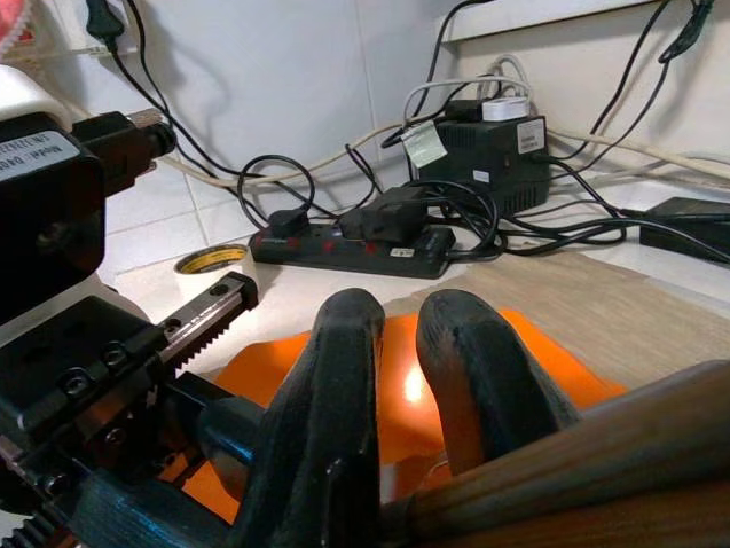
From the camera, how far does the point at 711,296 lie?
1.113 ft

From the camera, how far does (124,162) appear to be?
0.149m

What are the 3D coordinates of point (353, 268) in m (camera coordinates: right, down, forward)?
(-0.013, -0.006, 0.491)

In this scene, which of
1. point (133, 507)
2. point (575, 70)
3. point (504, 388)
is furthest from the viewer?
point (575, 70)

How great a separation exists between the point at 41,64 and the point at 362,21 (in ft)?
1.293

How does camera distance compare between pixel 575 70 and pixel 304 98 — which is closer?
pixel 575 70

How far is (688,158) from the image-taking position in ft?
1.391

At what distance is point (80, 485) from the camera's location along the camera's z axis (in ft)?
0.366

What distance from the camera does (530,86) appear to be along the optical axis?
58.4cm

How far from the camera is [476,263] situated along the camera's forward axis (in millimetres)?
456

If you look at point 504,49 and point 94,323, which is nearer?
point 94,323

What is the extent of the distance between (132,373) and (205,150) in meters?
0.537

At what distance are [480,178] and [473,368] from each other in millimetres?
497

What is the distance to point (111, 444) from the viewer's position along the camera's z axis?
0.406ft

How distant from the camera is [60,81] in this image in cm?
51.4

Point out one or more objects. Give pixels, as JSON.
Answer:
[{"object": "orange plate", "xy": [542, 357]}]

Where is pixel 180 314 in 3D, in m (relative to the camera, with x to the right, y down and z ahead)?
(-0.060, 0.013, 0.148)

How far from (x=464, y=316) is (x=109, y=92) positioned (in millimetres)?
598
